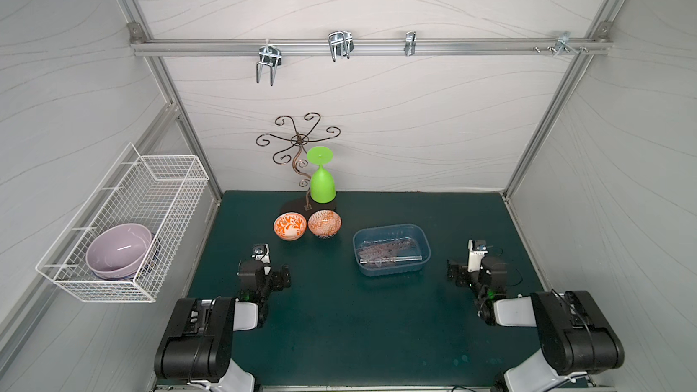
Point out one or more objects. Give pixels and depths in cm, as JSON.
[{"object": "clear stencil ruler narrow", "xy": [369, 248], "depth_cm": 105.0}, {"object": "brown metal cup stand", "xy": [282, 158], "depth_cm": 87.3}, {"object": "green plastic goblet", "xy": [322, 190], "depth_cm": 95.5}, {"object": "white wire basket", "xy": [149, 203], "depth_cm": 77.1}]
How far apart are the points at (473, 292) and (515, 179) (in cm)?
59.5
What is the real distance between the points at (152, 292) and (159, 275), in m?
0.037
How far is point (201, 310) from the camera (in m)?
0.532
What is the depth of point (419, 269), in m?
1.009
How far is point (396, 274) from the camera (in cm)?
99.8
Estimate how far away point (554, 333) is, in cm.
48.2
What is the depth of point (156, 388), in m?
0.812
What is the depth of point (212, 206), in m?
1.235
